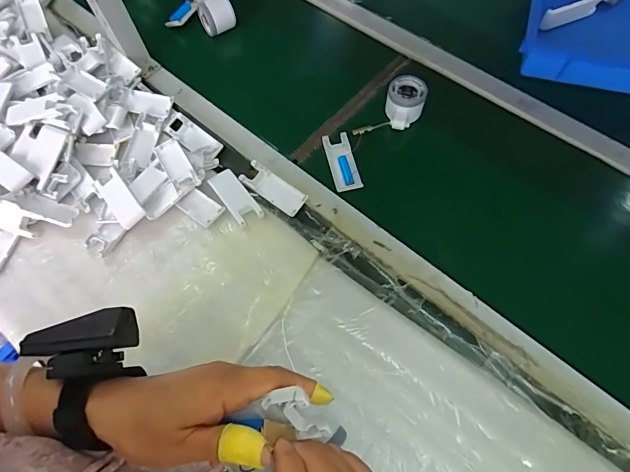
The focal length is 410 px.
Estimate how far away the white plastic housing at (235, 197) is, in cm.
60.3
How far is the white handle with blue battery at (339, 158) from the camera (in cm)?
63.1
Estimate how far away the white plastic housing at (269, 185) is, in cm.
61.7
